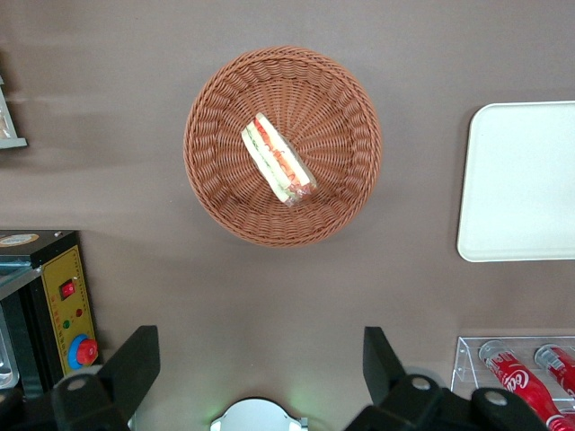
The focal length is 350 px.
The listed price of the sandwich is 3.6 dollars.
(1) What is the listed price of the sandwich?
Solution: The listed price of the sandwich is 3.6 dollars.
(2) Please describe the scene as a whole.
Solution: A grey surface is seen from above, with a wrapped sandwich in a round woven basket near the top centre and a plain white tray to the right. A black and yellow machine with a red and blue knob stands at the left, and red bottles lie in a clear container at the lower right. Two black gripper jaws extend into the view from the bottom edge.
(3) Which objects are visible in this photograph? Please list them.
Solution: A wrapped sandwich, a round wicker basket, a white tray, red bottles in a clear container, a black and yellow machine, a white rounded object and black gripper jaws are visible.
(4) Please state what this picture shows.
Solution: The picture shows a top-down view of a grey surface on which a wrapped sandwich rests in a woven basket, with other items placed around it.
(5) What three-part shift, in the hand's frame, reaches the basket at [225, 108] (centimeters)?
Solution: Left by 8cm, then up by 16cm, then forward by 40cm.
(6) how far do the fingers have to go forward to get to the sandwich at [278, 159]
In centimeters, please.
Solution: Roughly 33cm.
